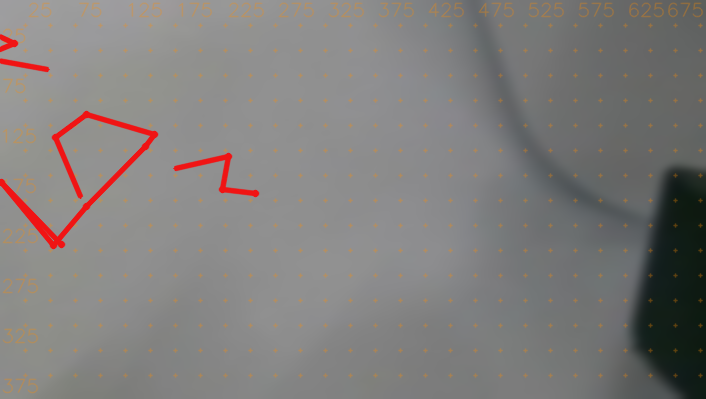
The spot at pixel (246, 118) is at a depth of 14.0 cm.
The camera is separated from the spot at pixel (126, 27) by 14.7 cm.
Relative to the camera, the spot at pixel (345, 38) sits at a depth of 14.9 cm.
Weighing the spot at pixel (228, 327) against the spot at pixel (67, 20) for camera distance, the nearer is the spot at pixel (228, 327).
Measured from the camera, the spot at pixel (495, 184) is 13.7 cm away.
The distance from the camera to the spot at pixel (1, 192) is 13.1 cm.
